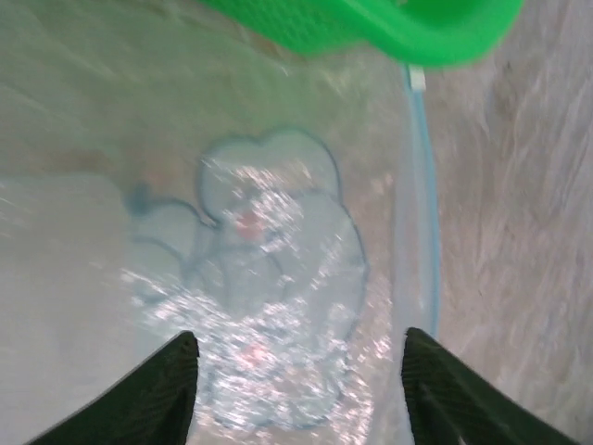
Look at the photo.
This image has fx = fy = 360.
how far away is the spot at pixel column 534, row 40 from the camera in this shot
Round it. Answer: Approximately 0.33 metres.
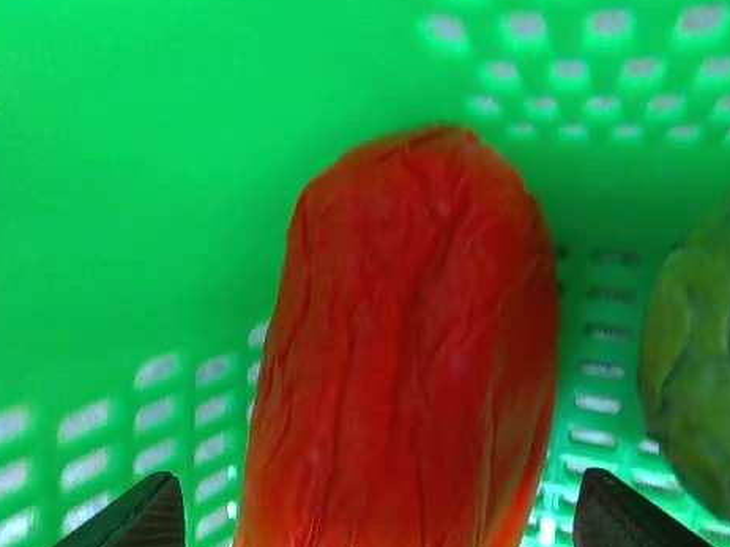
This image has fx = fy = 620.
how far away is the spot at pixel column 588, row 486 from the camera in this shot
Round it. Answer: Approximately 0.09 metres.
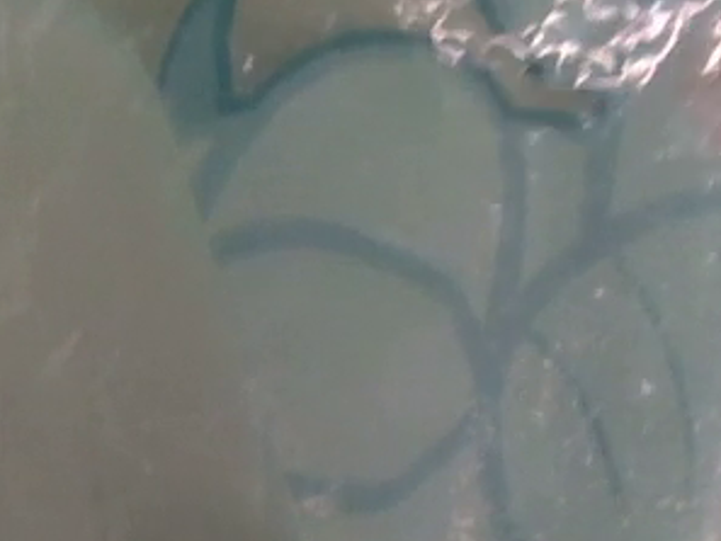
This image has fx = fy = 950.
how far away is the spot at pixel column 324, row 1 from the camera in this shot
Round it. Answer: Approximately 0.10 metres.
